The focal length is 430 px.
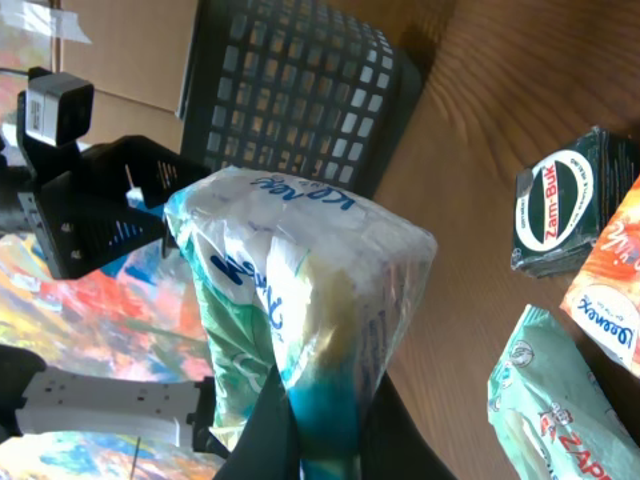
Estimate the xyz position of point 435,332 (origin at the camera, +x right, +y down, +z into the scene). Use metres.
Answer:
(0.097, 0.078, 0.366)

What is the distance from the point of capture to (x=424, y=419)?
1.137 ft

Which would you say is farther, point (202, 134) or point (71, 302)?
point (71, 302)

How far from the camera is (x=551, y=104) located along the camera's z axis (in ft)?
0.958

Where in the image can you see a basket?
(291, 92)

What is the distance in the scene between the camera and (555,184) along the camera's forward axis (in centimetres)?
23.4

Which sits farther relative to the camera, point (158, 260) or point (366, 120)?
point (158, 260)

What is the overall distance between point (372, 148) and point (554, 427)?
1.492 feet

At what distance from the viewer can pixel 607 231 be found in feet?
0.611

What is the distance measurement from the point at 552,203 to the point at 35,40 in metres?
0.979

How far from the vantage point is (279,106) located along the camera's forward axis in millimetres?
534

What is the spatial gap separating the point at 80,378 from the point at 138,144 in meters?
0.321

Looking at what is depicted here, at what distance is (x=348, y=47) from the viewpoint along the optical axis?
0.513 meters

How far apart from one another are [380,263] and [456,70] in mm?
453

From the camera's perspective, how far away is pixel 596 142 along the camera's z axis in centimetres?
21.3

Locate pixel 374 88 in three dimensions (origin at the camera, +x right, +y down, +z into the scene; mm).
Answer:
(67, -187, 534)

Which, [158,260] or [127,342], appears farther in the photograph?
[127,342]

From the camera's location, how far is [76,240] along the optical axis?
0.961ft
